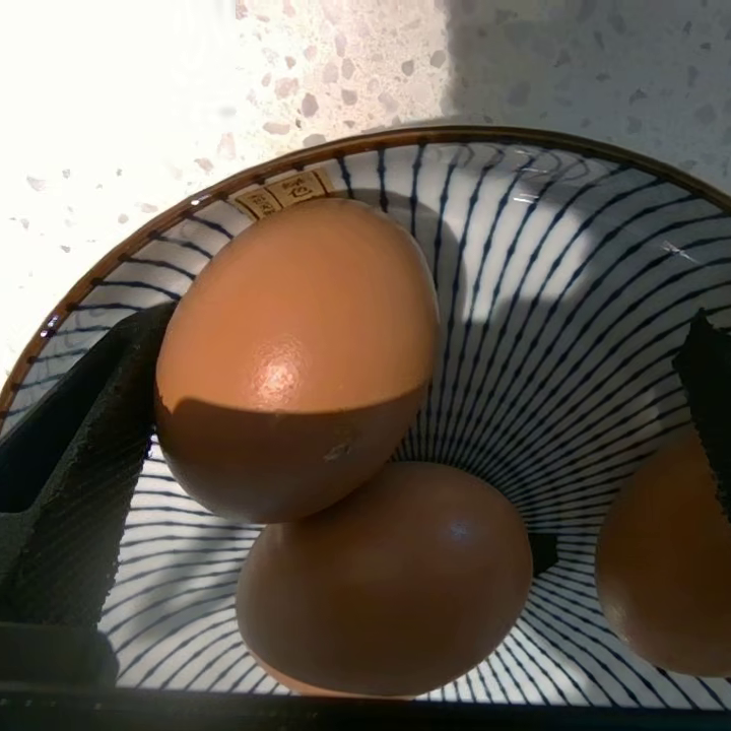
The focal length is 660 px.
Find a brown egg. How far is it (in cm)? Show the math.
Pixel: (412, 529)
Opposite edges: (256, 656), (521, 520)
Size in pixels = sqrt((521 - 256)^2 + (656 - 520)^2) = 298 px
Real size ≈ 5.7 cm
Depth = focal length * real size / size in pixels = 660 * 5.7 / 298 = 12.6 cm
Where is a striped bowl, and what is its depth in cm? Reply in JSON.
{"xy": [584, 245], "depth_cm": 13.1}
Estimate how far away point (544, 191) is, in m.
0.13
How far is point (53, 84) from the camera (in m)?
0.12
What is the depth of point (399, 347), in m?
0.10
